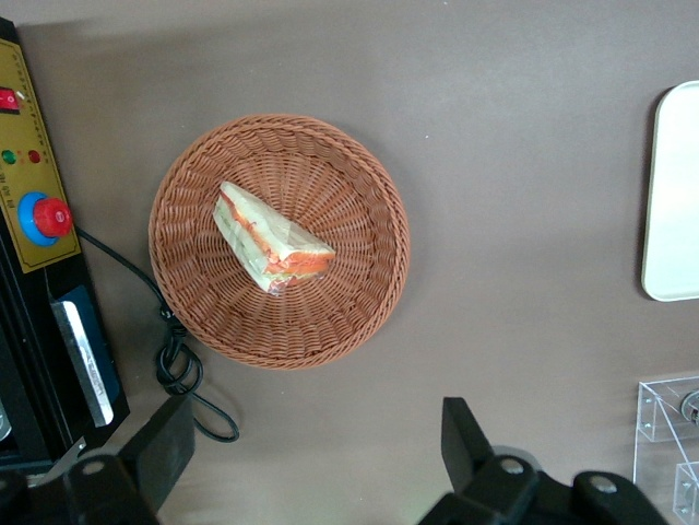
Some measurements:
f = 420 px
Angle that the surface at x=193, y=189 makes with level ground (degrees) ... 60
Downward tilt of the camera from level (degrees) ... 76
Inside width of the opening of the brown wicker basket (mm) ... 272
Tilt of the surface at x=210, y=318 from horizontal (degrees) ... 58
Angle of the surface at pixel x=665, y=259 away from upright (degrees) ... 88
